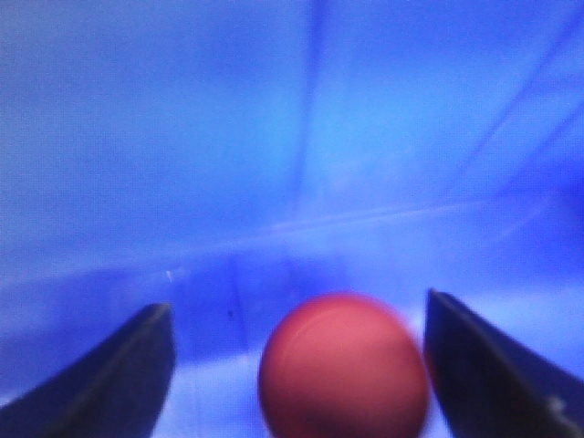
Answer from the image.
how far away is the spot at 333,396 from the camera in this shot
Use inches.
Roughly 4.1 inches
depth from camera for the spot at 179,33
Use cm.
Roughly 9.3 centimeters
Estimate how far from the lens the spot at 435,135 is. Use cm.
Roughly 15.0 centimeters
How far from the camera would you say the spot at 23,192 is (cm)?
Roughly 12.9 centimeters
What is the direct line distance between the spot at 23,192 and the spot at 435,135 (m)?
Roughly 0.127 meters
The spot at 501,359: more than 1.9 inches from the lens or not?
Yes
